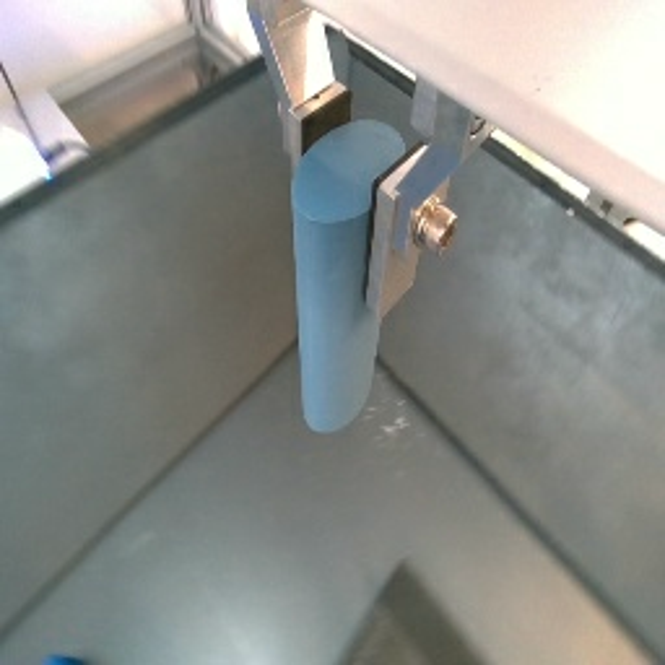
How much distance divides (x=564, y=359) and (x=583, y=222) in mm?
98

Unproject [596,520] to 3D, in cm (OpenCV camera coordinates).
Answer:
(24.9, 12.7, 36.9)

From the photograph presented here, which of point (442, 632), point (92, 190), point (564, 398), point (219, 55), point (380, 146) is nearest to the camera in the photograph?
point (380, 146)

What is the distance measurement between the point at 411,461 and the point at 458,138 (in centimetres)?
36.1

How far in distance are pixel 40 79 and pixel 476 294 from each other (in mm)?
819

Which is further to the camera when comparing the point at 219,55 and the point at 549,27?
the point at 219,55

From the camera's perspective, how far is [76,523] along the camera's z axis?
363 mm

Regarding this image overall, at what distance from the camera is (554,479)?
385 millimetres

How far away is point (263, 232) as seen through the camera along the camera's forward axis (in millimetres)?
444

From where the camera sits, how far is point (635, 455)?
355mm

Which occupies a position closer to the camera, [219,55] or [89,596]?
[89,596]

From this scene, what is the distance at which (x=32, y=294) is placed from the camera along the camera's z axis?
33.4 centimetres

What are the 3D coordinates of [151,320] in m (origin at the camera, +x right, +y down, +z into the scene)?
(-0.164, -0.011, 0.386)

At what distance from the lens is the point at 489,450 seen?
1.354ft

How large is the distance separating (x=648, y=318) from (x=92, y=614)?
52.2 centimetres

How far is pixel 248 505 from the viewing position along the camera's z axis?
1.305ft

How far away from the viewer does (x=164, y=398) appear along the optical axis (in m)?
0.40

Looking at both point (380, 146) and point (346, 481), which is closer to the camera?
point (380, 146)

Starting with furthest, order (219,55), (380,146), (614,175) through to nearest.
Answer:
(219,55) → (380,146) → (614,175)

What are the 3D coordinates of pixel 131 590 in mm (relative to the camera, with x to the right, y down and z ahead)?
(-173, 171, 360)

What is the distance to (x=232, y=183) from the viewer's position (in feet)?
1.38

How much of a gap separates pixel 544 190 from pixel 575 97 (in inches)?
14.89

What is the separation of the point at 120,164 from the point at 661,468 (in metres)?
0.51
